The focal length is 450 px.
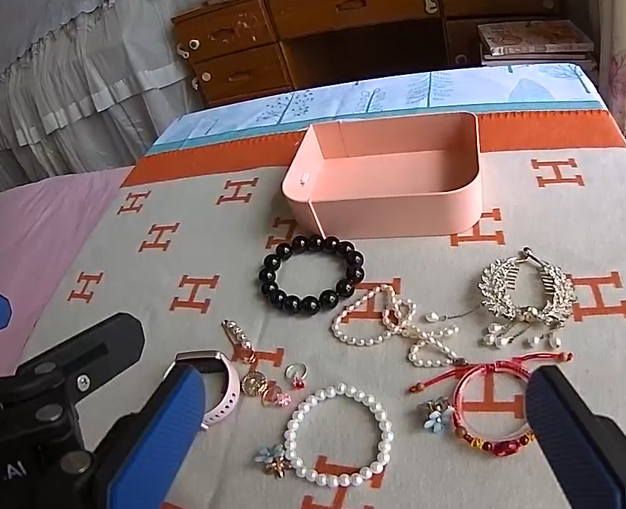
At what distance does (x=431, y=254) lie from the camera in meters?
0.35

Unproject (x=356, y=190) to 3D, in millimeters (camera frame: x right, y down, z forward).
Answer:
(43, -63, 437)

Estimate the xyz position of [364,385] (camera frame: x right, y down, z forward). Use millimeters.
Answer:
(34, 89, 293)

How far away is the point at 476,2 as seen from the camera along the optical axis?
0.98 m

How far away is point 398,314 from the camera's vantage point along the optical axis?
1.050 feet

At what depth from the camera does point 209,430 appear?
0.999 feet

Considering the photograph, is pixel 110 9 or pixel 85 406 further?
pixel 110 9

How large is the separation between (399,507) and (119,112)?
1585mm

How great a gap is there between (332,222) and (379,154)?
127mm

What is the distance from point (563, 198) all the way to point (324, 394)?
26.4 cm

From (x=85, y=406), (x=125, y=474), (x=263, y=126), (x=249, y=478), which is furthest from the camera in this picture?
(x=263, y=126)

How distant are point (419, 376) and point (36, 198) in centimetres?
117.0

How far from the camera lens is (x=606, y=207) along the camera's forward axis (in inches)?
12.69

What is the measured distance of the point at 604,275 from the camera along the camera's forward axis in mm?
282

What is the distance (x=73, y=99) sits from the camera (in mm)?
1461

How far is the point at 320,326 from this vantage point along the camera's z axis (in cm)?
33.9

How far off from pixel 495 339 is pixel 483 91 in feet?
1.20

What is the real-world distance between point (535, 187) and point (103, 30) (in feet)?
4.90

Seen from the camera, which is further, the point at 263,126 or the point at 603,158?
the point at 263,126

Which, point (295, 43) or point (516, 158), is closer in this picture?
point (516, 158)

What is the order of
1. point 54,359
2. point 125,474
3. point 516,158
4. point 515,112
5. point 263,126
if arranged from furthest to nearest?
point 263,126 > point 515,112 > point 516,158 > point 54,359 > point 125,474

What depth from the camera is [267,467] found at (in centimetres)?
26.7

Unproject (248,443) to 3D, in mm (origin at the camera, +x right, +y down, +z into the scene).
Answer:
(-47, 131, 288)
